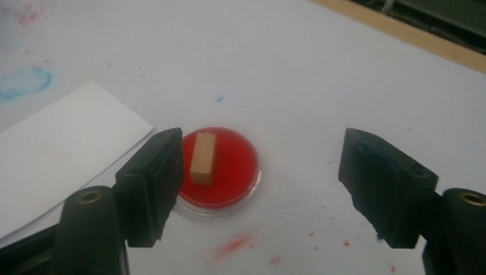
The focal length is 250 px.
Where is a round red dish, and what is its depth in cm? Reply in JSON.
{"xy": [221, 169], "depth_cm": 20.6}
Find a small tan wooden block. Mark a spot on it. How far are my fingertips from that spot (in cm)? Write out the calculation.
Where the fingertips would meet: at (262, 156), depth ≈ 11.2 cm
Small tan wooden block: at (203, 157), depth ≈ 18.5 cm
Forward = object depth - fingertip depth = 18.5 - 11.2 = 7.3 cm
Right of the fingertips ≈ -3.8 cm
Down from the fingertips ≈ 0.6 cm
Total distance = √(forward² + right² + down²) = √(7.3² + (-3.8)² + 0.6²) = 8.3 cm
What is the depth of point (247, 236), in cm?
19.1
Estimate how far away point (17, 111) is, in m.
0.242
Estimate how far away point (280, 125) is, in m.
0.256
